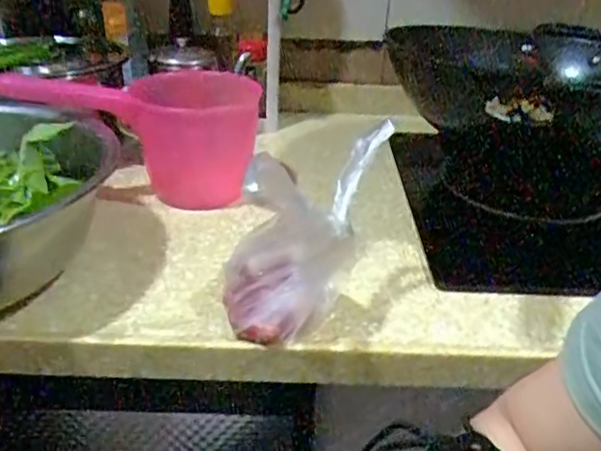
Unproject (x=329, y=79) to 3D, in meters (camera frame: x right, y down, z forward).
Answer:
(0.046, -0.233, 0.933)

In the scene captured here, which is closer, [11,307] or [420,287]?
[11,307]

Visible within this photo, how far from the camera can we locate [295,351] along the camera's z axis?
46.1 cm

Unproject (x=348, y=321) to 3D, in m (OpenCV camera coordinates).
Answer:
(0.040, 0.081, 0.491)

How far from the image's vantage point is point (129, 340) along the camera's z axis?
46.0 centimetres

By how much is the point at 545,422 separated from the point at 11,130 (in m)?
0.531

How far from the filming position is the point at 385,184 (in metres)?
0.723

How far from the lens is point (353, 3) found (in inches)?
33.14

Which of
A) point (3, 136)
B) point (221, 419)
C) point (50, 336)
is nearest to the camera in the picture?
point (50, 336)

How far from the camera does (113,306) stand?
502 mm

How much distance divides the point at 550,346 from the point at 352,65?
599mm

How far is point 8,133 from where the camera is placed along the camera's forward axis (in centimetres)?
58.2

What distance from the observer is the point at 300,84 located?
2.925ft

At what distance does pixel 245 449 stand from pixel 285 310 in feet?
0.583

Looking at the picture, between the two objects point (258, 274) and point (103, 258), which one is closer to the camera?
point (258, 274)

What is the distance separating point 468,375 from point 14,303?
0.373m

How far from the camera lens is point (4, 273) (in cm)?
47.8

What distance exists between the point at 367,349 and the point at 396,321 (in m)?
0.050

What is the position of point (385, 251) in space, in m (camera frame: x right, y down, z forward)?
(0.086, 0.026, 0.593)

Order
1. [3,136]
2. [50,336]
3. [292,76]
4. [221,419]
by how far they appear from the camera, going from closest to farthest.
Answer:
[50,336], [221,419], [3,136], [292,76]

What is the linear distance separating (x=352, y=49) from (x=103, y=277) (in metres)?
0.563

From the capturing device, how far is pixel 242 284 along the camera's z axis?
465mm

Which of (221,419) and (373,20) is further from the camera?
(373,20)
